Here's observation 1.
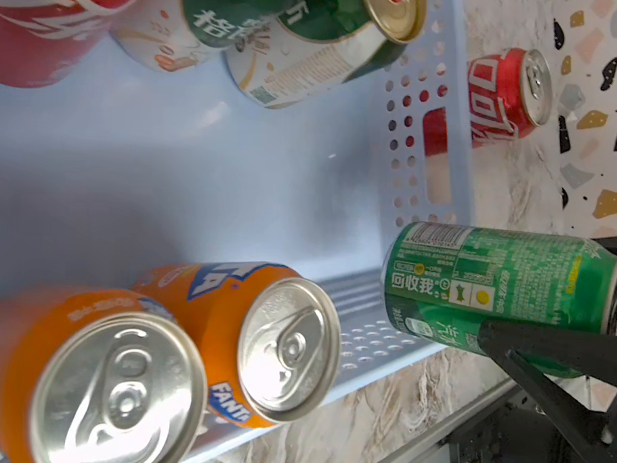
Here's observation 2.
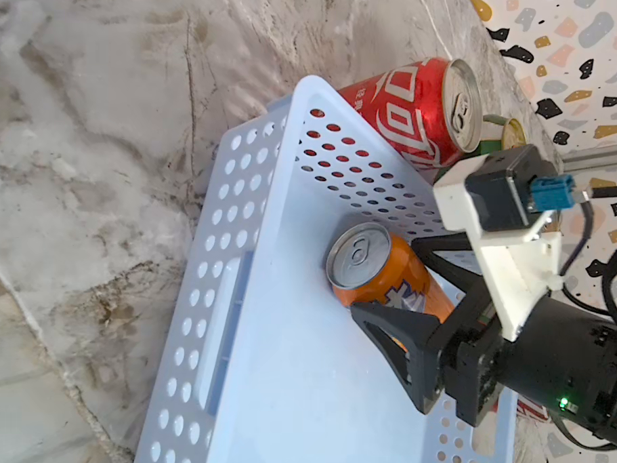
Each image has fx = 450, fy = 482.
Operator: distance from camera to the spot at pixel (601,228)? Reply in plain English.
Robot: Roughly 86.5 centimetres.
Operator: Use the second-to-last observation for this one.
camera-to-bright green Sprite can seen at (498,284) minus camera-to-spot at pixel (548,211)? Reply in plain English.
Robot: Just about -43.4 centimetres.
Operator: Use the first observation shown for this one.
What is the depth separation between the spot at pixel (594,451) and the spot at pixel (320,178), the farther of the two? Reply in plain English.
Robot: Around 15.3 centimetres, I think.
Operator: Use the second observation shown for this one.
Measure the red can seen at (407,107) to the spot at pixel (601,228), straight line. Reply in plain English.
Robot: Somewhere around 76.7 centimetres.
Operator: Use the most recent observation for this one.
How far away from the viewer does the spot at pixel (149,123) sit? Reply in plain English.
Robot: Roughly 25.2 centimetres.
